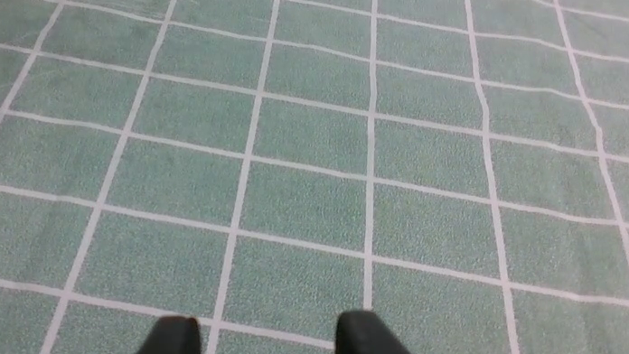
**What's the distance to the surface at (108,113) from the camera position?**
About 31.5 cm from the camera.

**Is the surface at (138,323) further away from the camera than the surface at (188,84)? Return a boolean.**
false

**I'm trying to tell which is farther from the camera, the surface at (516,69) or the surface at (440,263).**
The surface at (516,69) lies farther out.

